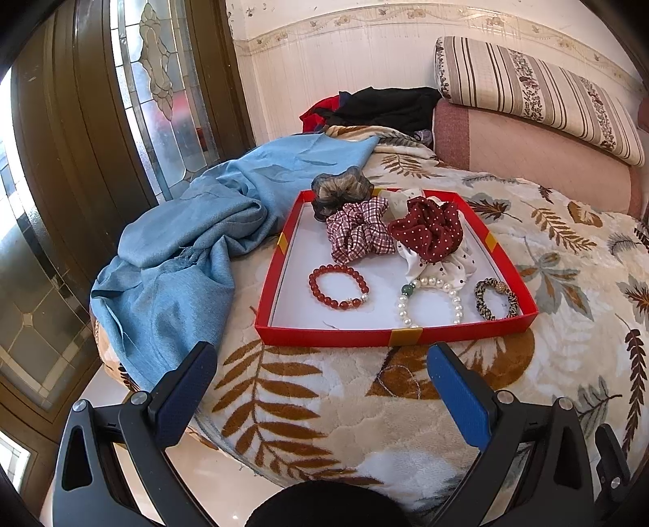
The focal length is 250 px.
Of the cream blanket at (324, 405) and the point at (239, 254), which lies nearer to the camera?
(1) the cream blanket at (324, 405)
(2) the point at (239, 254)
(1) the cream blanket at (324, 405)
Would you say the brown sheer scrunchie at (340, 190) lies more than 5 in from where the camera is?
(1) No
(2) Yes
(2) Yes
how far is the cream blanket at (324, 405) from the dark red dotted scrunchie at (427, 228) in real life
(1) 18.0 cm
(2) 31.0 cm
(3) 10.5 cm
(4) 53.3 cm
(1) 18.0 cm
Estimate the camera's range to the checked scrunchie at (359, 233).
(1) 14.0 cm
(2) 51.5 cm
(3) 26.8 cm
(3) 26.8 cm
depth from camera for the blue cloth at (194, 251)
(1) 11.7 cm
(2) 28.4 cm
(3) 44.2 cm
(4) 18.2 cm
(2) 28.4 cm
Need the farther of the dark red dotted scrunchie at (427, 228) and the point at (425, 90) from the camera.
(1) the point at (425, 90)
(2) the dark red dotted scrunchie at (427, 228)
(1) the point at (425, 90)
